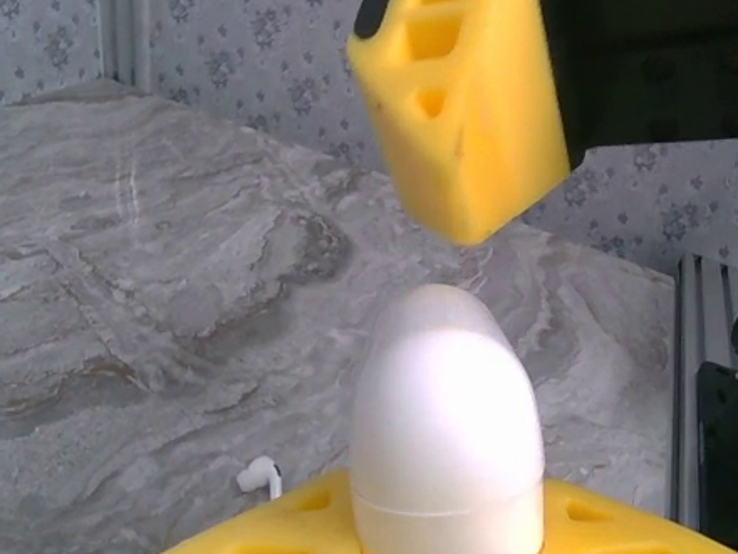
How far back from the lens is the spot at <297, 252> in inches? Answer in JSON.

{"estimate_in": 22.7}

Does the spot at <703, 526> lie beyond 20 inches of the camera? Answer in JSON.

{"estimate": false}

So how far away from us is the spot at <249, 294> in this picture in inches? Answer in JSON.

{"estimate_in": 20.4}

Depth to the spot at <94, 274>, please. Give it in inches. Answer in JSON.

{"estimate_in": 20.0}

